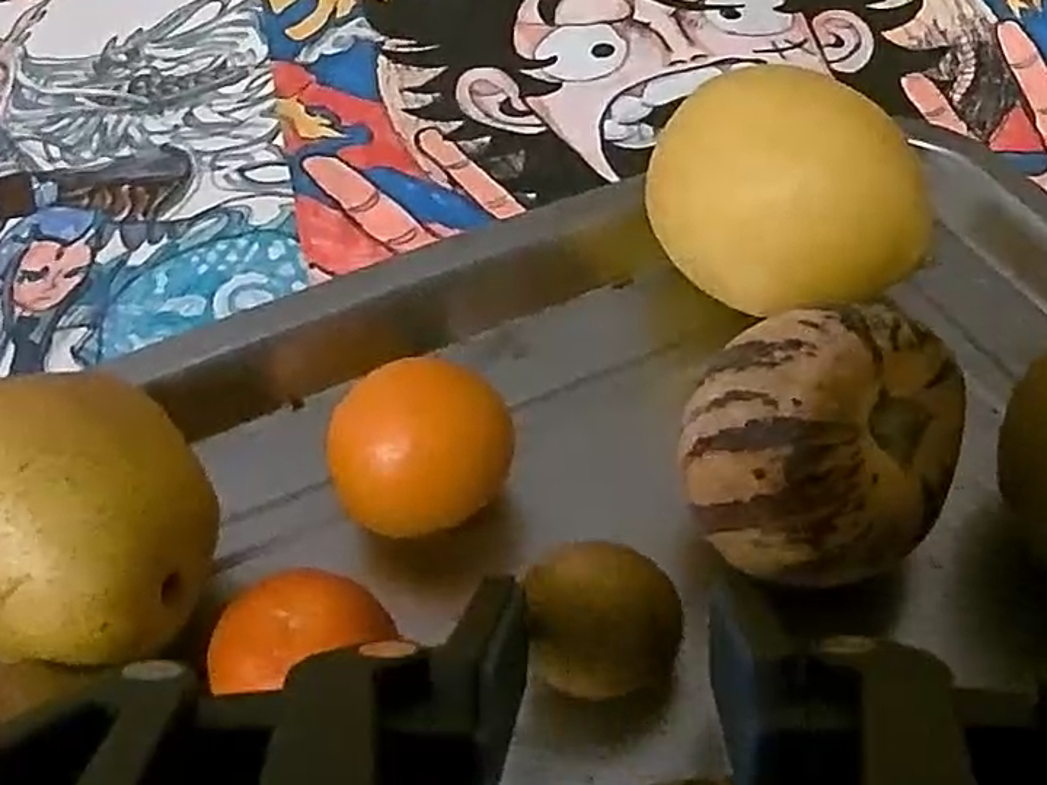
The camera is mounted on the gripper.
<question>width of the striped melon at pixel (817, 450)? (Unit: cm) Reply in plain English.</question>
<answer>Edge to edge, the striped melon at pixel (817, 450) spans 5.0 cm.</answer>
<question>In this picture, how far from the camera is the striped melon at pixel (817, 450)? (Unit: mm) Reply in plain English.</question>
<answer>In this image, the depth of the striped melon at pixel (817, 450) is roughly 171 mm.</answer>
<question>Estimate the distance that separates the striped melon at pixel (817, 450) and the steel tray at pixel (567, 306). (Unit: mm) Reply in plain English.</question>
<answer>Straight-line distance, the striped melon at pixel (817, 450) to the steel tray at pixel (567, 306): 95 mm.</answer>
